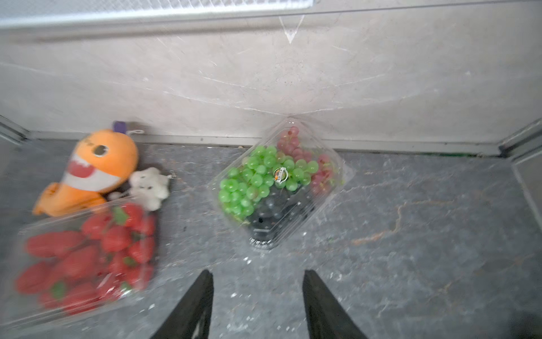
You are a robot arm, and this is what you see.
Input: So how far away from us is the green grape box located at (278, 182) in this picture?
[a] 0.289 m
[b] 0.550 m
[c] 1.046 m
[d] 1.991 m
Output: [a] 0.289 m
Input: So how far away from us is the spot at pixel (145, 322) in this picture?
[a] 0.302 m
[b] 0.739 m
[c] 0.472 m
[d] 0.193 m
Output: [a] 0.302 m
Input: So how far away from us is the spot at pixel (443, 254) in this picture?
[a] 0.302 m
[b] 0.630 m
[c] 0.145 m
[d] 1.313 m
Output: [a] 0.302 m
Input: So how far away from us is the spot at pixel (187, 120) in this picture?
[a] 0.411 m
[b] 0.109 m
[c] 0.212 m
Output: [a] 0.411 m
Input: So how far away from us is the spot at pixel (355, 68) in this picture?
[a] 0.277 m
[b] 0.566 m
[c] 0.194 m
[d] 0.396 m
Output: [a] 0.277 m
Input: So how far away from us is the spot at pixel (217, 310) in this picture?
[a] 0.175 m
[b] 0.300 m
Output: [b] 0.300 m
